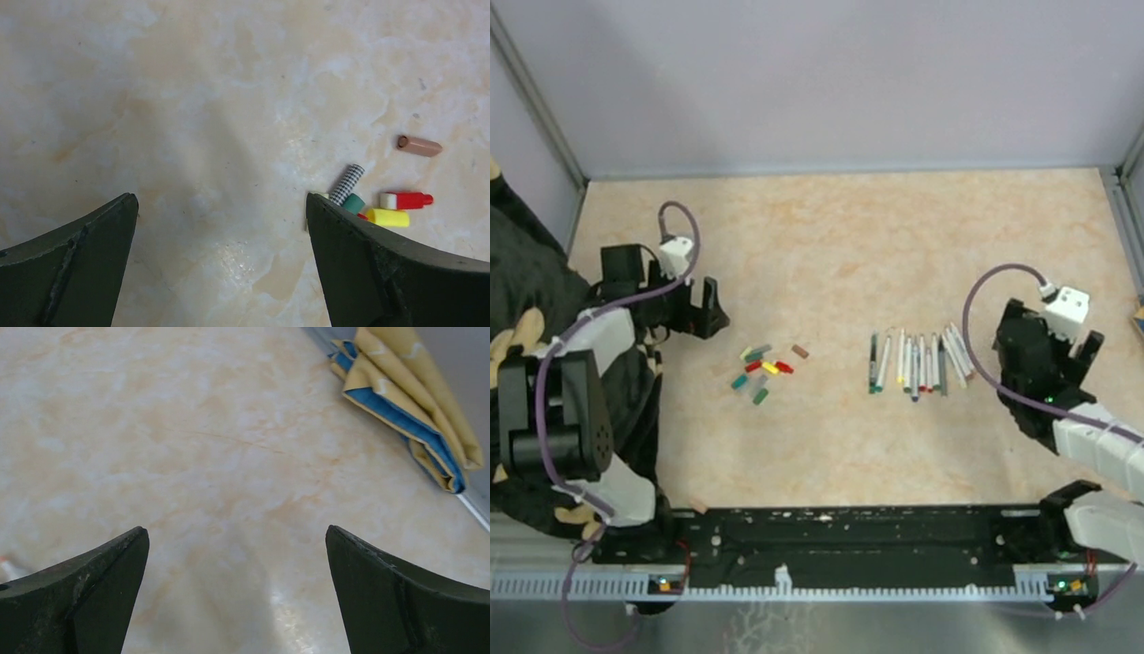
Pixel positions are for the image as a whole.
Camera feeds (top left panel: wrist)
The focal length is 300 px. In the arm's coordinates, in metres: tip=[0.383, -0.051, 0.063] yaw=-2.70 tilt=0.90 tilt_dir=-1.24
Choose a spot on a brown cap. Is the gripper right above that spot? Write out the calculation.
Brown cap: pixel (419, 145)
Where the gripper would land: (210, 194)
Gap right in the image ≈ 0.158 m
Gap up in the image ≈ 0.035 m
Image right, in the arm's axes = (cos(yaw), sin(yaw)) = (cos(-2.70), sin(-2.70)) = (-0.904, -0.427)
Image up, in the arm's axes = (-sin(yaw), cos(yaw)) = (0.427, -0.904)
Move = gap right × image right + gap up × image up = 0.158 × (-0.904, -0.427) + 0.035 × (0.427, -0.904) = (-0.128, -0.099) m
New position = tip + move = (0.383, -0.051) + (-0.128, -0.099) = (0.255, -0.150) m
Length of the move = √((-0.128)² + (-0.099)²) = 0.162 m
Lined up (within 0.02 m)? 0.162 ≥ 0.02, so no
